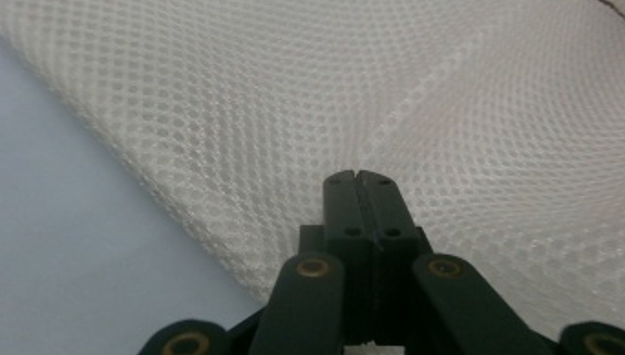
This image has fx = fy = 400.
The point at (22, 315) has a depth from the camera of 10.3 centimeters.
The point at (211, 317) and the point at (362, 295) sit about 4.6 centimeters from each other.
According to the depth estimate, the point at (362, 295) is 7.8 centimeters from the camera.
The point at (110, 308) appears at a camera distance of 10.6 centimeters.
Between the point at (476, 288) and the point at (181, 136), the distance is 8.0 centimeters.
